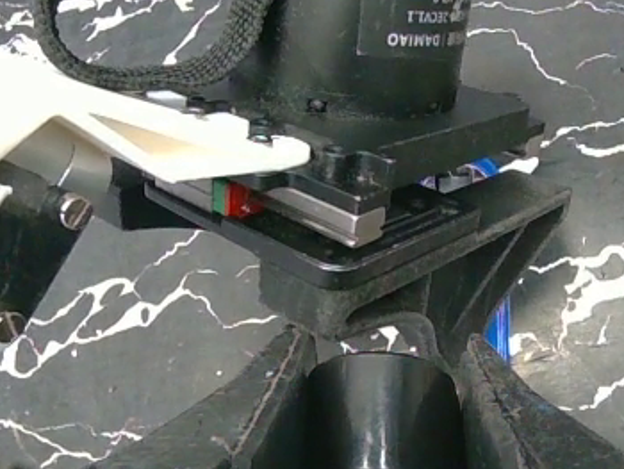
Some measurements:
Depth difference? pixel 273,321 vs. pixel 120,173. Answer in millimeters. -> Subtracting the depth of pixel 120,173 from that of pixel 273,321 gives 125 millimetres.
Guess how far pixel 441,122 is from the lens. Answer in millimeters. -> Pixel 441,122 has a depth from the camera of 158 millimetres.
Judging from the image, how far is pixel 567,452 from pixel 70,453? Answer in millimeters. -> The distance separating pixel 567,452 and pixel 70,453 is roughly 275 millimetres.
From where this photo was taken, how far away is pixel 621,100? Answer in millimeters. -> In camera coordinates, pixel 621,100 has a depth of 263 millimetres.
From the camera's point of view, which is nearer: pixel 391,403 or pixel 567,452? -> Between pixel 391,403 and pixel 567,452, the one closer to the camera is pixel 567,452.
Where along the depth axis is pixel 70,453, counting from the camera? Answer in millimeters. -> Along the camera's viewing axis, pixel 70,453 is 310 millimetres out.
